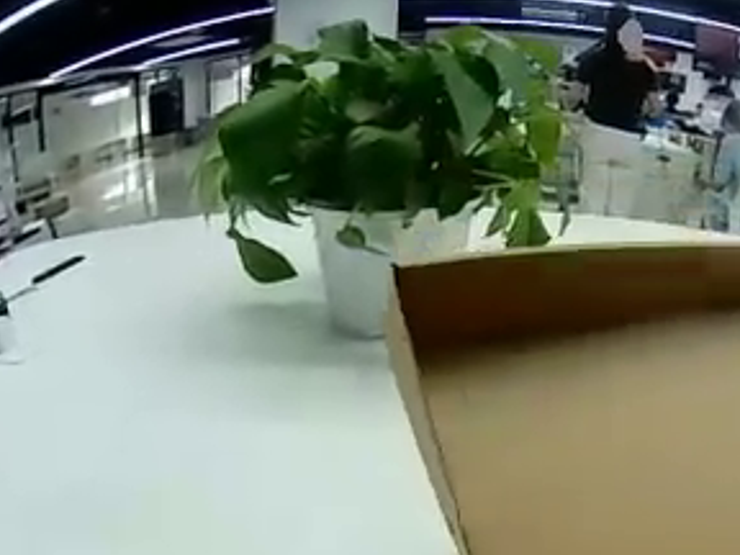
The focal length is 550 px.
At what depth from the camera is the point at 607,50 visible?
2.335 meters

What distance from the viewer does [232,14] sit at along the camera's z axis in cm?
531.5

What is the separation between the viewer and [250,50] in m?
5.390

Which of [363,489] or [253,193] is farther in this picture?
[253,193]

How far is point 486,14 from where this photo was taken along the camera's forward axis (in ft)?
17.845

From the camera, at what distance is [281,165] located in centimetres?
37.7

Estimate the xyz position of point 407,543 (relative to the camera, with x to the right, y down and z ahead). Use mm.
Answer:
(16, 147, 277)

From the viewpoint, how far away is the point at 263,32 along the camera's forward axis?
17.549 ft

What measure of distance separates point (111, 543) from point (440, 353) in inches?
10.14

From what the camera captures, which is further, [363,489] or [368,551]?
[363,489]

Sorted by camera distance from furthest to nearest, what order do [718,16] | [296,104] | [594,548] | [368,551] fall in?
[718,16] → [296,104] → [368,551] → [594,548]

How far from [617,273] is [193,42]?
624.2 centimetres

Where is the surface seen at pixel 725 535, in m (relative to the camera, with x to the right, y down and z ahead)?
(0.116, 0.083, 0.135)

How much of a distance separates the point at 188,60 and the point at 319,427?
605.5cm

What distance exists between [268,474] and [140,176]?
5677 millimetres

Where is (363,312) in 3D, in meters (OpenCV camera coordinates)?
(-0.006, 0.032, 0.514)

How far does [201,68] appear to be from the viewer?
5.488 metres

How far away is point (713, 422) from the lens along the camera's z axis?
173mm

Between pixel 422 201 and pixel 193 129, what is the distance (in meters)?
5.781

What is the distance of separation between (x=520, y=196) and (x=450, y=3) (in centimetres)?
594.4

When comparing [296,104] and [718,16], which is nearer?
[296,104]

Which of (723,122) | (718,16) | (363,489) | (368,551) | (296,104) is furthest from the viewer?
(718,16)

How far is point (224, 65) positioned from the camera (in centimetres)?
545.1
